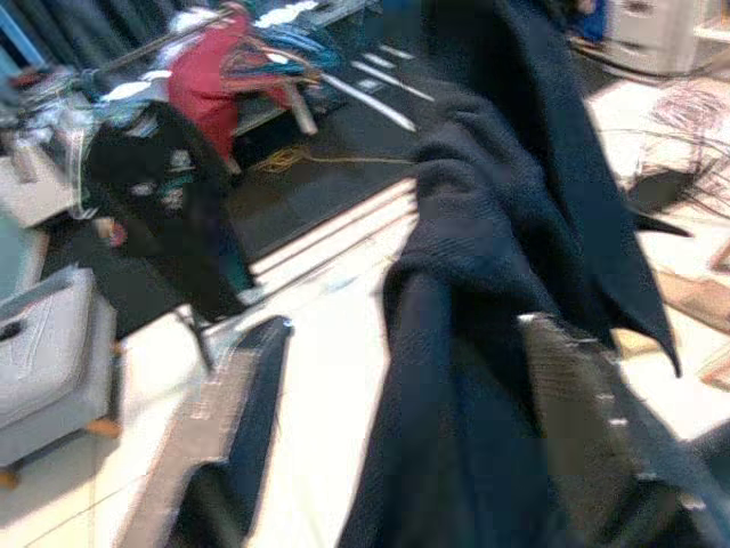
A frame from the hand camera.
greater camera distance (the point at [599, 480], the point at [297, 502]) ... the point at [297, 502]
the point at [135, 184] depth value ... 102 cm
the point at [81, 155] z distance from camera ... 93 cm
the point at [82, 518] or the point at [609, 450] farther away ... the point at [82, 518]
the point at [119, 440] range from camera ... 116 cm
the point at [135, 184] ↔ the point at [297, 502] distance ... 78 cm
